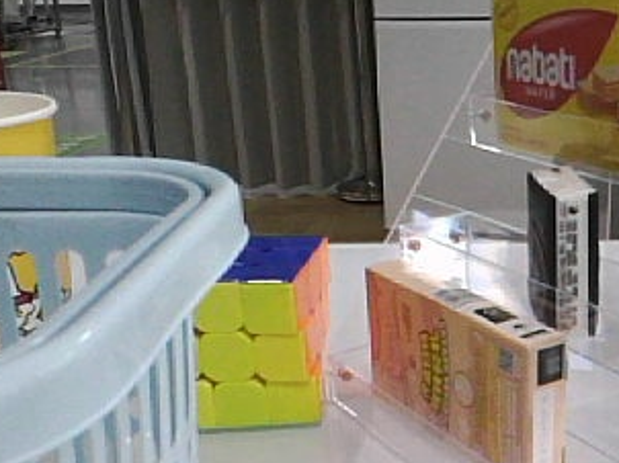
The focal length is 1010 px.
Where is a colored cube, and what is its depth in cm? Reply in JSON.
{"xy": [263, 318], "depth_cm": 55.2}
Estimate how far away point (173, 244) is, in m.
0.282
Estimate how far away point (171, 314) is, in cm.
26.9
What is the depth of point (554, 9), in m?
0.532
